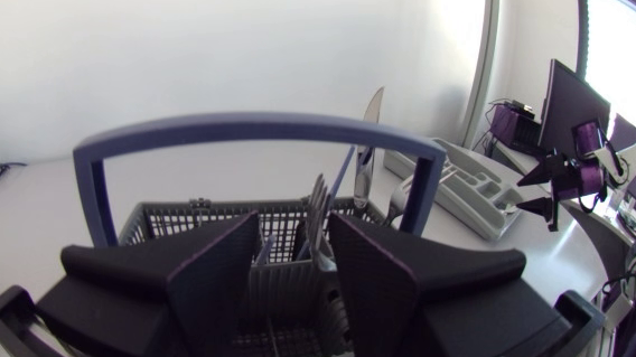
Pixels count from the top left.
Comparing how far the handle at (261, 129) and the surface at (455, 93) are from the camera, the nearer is the handle at (261, 129).
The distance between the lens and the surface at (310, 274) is eighteen centimetres.
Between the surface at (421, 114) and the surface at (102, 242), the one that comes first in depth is the surface at (102, 242).
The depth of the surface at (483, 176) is fifty-six centimetres.
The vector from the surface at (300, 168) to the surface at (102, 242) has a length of forty-six centimetres.
